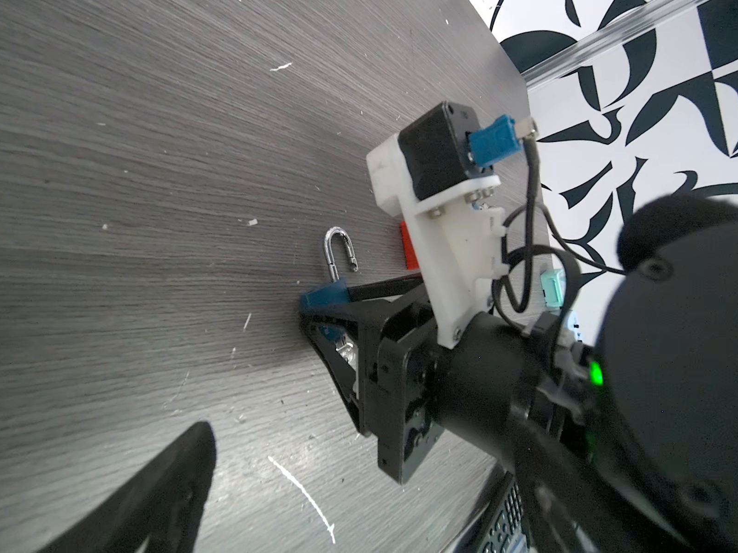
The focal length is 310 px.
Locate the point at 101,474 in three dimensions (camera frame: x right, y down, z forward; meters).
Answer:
(-0.114, 0.078, 0.131)

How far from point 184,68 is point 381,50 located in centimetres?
22.0

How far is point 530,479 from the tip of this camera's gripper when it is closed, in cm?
4.8

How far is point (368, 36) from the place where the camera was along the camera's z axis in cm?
30.5

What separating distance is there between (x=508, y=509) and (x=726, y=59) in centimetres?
82.7

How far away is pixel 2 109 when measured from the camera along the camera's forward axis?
0.390 ft

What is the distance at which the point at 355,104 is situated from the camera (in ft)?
0.912

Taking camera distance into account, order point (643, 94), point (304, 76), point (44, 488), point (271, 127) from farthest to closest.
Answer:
point (643, 94) > point (304, 76) > point (271, 127) > point (44, 488)

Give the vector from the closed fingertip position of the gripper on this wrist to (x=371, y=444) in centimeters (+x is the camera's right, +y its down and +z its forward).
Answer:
(0.5, 7.3, 14.7)

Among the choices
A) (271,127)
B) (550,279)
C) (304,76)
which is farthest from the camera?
(550,279)

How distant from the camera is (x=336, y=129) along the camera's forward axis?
0.257 meters

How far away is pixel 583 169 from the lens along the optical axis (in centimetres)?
71.8

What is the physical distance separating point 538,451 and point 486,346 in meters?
0.054

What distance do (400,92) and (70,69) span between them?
0.285 m

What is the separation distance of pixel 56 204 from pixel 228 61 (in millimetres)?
128

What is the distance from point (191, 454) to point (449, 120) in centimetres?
13.4

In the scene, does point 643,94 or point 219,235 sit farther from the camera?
point 643,94

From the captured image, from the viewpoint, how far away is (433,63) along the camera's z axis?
1.326 ft

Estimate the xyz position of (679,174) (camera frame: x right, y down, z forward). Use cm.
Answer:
(60.5, -18.7, 61.4)

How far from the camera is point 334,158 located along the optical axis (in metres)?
0.252

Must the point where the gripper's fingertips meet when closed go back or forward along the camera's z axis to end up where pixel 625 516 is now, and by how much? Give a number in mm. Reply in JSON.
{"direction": "back", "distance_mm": 34}

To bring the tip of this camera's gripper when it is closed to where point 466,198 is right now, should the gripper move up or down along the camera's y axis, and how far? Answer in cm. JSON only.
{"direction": "up", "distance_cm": 7.8}

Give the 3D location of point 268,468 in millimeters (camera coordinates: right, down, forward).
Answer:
(-59, 105, 183)

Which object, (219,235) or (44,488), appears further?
(219,235)

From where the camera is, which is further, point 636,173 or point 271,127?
point 636,173

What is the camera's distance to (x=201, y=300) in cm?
16.6

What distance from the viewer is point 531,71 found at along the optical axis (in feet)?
2.520
